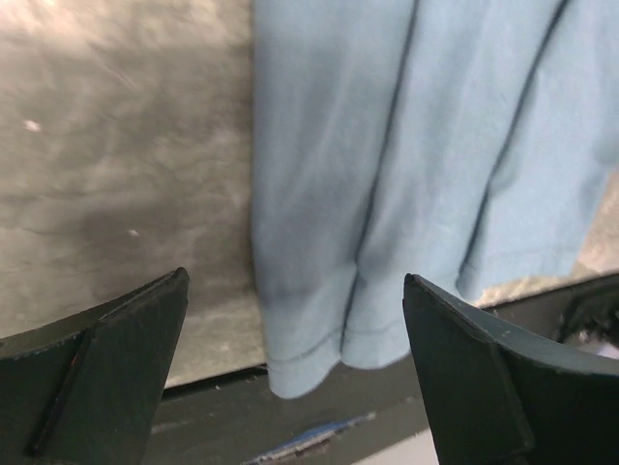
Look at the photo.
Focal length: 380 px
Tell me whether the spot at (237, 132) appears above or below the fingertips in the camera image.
Above.
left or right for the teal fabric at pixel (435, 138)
Right.
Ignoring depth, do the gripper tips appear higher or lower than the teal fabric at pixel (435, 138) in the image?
Lower.
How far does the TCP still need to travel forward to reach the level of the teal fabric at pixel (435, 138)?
About 2.8 inches.
